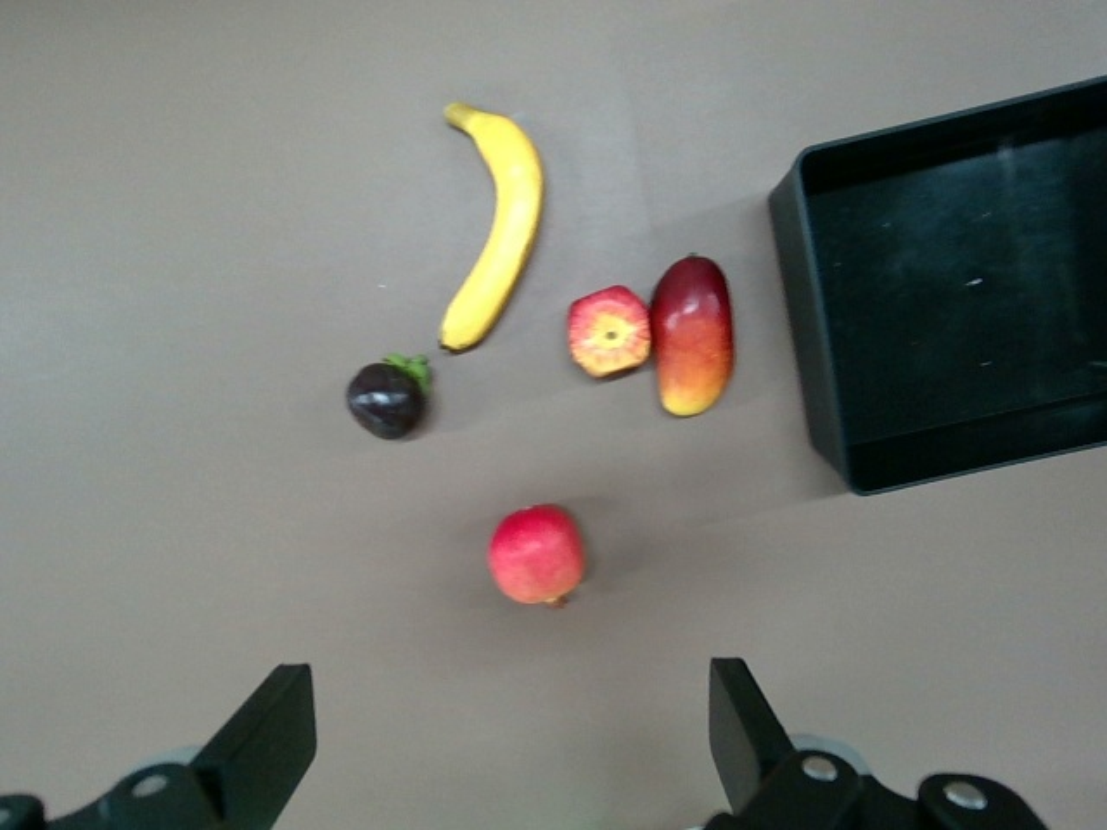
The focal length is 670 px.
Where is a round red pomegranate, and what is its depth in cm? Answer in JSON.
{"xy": [537, 552], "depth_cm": 52.7}
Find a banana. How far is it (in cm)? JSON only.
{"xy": [509, 154], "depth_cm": 50.2}
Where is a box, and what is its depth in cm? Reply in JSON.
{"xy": [943, 241], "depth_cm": 53.3}
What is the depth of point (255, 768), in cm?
12.0
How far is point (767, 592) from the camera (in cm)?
59.0
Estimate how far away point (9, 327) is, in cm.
56.5
